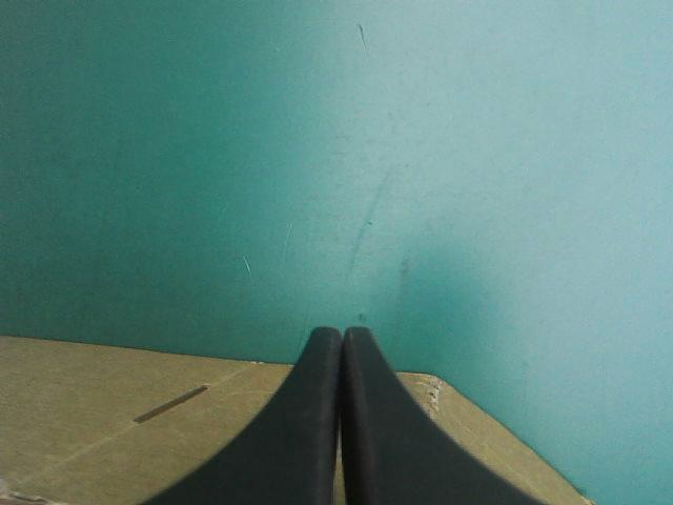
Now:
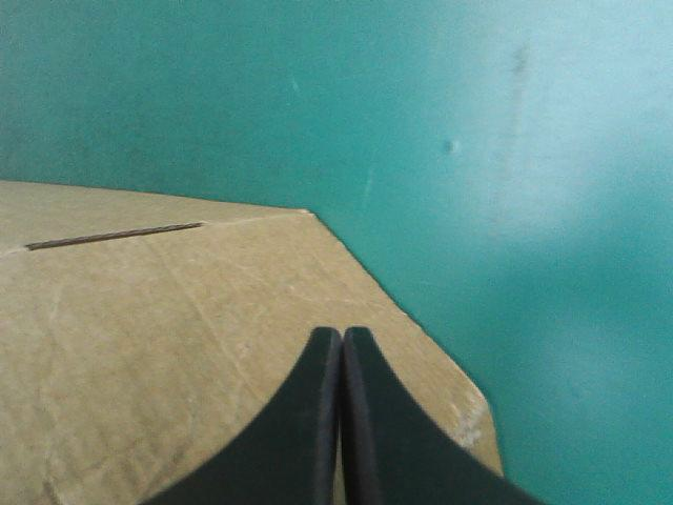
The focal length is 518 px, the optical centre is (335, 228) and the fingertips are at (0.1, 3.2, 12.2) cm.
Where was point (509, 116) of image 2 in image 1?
[400, 300]
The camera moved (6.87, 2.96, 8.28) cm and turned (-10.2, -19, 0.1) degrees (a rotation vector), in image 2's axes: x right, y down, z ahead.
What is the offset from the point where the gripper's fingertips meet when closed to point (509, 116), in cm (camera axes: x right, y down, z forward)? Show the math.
In image 1: (400, 300)
Lens distortion: small
Corrected for the turn = (400, 300) rotated by (10.2, 19, -0.1) degrees = (588, 209)
Disparity in y = 209 - 116 = 93 px
Pixels from centre = 209 - 228 = -19 px
Depth = (focal length * move down - pixels from centre * move ahead) / disparity = (518 * 2.96 - (-19) * 8.28) / 93 = (1533.28 - (-157.32)) / 93 = 1690.6 / 93 = 18.2 cm
Right of the camera = (x - centre x) * depth / focal length = (509 - 335) * 18.2 / 518 = 6.1 cm
Down from the camera = (y - centre y) * depth / focal length = (116 - 228) * 18.2 / 518 = -3.9 cm
Offset = (right, down, depth) - fingertips = (6.1, -3.9, 18.2) - (0.1, 3.2, 12.2) = (6.0, -7.1, 6.0) cm
Between the fingers? no
